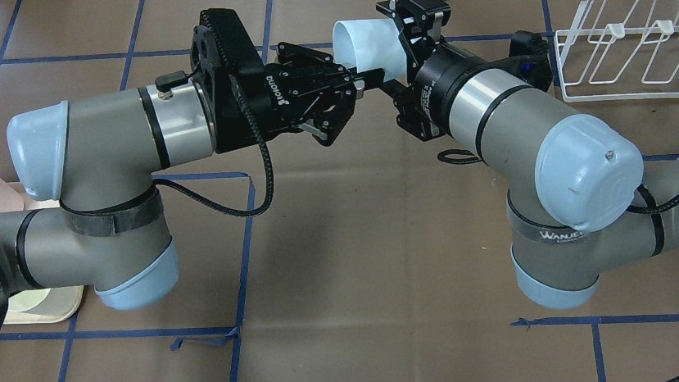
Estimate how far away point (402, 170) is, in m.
0.886
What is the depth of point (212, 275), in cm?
83.4
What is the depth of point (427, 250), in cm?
83.0
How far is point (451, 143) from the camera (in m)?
0.899
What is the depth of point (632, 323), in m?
0.772
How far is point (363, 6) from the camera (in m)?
1.026
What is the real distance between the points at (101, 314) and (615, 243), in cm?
70.5
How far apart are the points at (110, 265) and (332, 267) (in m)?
0.362
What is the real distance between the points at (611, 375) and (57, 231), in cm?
66.1
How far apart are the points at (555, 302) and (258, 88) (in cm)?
32.9
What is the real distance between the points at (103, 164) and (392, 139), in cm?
50.0
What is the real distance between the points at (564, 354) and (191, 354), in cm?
50.6
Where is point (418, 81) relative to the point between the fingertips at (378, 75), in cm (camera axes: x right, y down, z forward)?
3.9, 1.9, -7.5
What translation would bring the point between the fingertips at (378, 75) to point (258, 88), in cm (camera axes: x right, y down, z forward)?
-10.6, 2.7, -8.7
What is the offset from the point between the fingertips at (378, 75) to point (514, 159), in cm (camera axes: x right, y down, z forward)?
10.8, 9.4, -16.9
